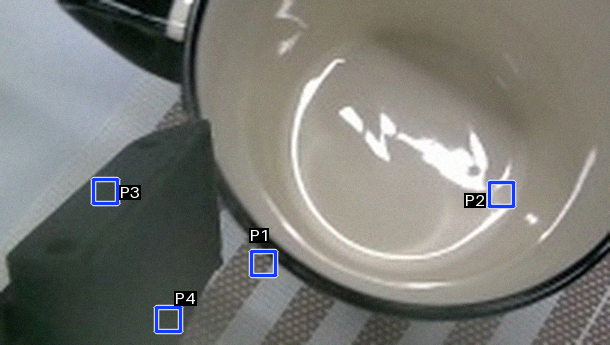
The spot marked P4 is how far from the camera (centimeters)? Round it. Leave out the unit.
9
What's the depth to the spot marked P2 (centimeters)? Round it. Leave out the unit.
19
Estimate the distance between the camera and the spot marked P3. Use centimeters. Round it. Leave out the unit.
8
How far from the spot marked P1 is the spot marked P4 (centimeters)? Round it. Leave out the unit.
12
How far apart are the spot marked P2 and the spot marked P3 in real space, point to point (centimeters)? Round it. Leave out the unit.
14
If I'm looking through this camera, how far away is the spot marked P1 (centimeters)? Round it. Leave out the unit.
21
